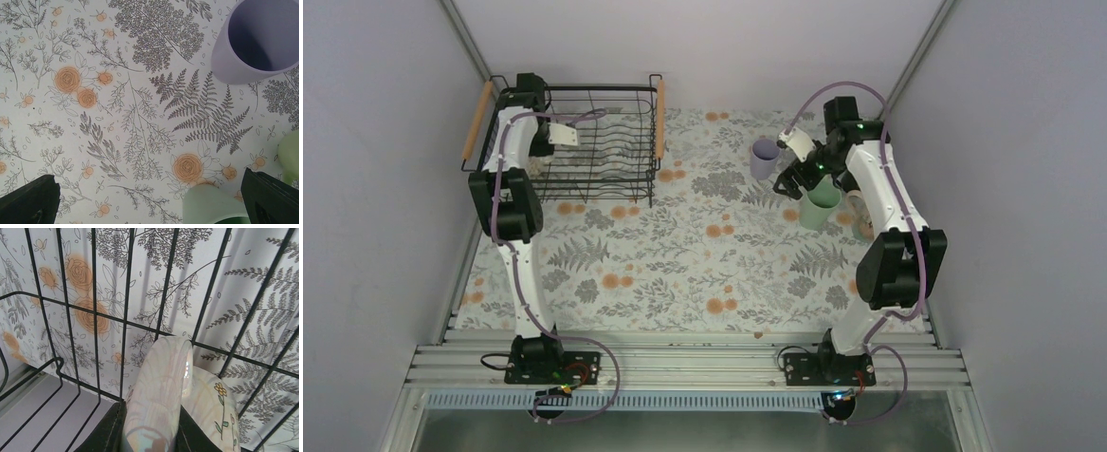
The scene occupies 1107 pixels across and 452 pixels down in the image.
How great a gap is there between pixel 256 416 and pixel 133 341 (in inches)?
5.23

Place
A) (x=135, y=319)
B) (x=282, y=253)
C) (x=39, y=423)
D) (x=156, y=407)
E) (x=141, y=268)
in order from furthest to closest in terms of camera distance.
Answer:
(x=39, y=423)
(x=135, y=319)
(x=141, y=268)
(x=282, y=253)
(x=156, y=407)

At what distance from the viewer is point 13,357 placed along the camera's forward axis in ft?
0.986

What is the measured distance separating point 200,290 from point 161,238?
45mm

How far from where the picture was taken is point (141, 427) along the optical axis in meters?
0.070

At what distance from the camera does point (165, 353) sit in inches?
3.75

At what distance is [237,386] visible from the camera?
0.177m

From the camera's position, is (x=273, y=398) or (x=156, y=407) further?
(x=273, y=398)

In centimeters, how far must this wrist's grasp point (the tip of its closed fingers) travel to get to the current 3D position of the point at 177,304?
9.0

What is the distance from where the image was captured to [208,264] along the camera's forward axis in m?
0.133

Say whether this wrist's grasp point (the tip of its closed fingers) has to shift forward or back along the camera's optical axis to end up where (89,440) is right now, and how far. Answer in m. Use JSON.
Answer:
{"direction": "back", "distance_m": 0.037}

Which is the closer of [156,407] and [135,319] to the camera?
[156,407]

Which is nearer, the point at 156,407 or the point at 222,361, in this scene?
the point at 156,407

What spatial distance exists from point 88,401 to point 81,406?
0.047 ft

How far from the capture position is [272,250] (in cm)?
11.8

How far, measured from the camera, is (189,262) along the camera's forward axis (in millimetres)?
137

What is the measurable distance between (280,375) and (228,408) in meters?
0.061

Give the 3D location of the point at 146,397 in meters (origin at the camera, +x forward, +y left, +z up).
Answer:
(0.078, 0.001, -0.022)

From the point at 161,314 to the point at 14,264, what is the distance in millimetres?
157

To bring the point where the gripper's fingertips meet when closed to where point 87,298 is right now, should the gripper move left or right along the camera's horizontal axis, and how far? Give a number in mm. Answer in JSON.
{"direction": "left", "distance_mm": 56}

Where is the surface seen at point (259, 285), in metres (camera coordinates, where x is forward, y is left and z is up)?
(0.130, -0.070, 0.035)

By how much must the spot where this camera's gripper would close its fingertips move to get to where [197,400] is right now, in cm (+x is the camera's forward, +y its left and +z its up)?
(2.6, -3.0, -0.2)

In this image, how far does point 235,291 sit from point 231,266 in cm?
1.7

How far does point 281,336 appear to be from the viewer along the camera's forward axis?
14.2 centimetres

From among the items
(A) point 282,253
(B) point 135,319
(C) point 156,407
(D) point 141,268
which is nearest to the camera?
(C) point 156,407

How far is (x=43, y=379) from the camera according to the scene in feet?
1.122

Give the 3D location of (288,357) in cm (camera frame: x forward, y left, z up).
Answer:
(14.8, -10.0, -1.3)
